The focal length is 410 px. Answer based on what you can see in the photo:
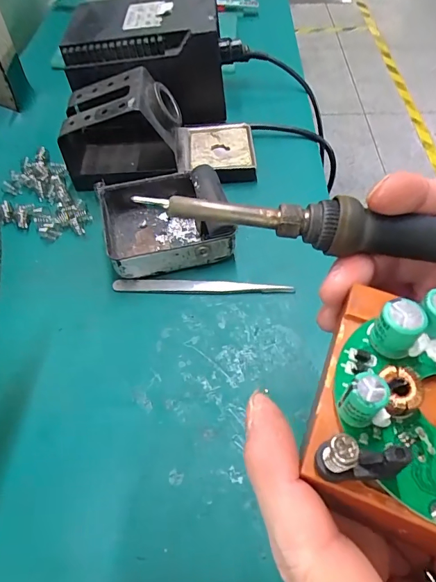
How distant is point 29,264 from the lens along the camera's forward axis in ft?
1.030

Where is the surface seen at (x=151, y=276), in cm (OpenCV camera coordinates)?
(-4.9, -1.0, 30.2)

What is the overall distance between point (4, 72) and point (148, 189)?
211 mm

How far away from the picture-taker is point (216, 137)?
389 millimetres

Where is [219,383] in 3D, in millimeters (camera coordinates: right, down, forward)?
(1, 57, 254)

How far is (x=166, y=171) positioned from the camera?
358 mm

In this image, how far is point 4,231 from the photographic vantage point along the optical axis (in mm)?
337

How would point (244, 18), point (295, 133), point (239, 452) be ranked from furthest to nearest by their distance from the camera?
point (244, 18) > point (295, 133) > point (239, 452)

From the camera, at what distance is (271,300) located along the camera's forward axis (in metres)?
0.291

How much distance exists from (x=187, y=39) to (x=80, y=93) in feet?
0.336

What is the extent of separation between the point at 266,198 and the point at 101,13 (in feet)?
0.836

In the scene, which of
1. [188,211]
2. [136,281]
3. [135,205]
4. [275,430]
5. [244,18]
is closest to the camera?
[275,430]

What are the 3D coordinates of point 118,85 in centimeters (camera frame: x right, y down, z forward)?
(-8.2, -17.0, 34.0)

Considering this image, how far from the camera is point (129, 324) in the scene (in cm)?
27.9

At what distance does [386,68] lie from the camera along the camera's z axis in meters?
1.902

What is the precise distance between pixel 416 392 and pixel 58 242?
0.944 feet

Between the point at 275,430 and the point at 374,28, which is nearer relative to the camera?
the point at 275,430

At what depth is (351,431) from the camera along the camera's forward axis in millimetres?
114

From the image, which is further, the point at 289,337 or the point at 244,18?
the point at 244,18

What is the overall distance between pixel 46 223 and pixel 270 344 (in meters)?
0.205

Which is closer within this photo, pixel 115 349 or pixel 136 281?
pixel 115 349

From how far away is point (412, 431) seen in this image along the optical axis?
4.48 inches

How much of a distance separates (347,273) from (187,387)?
13.8 cm
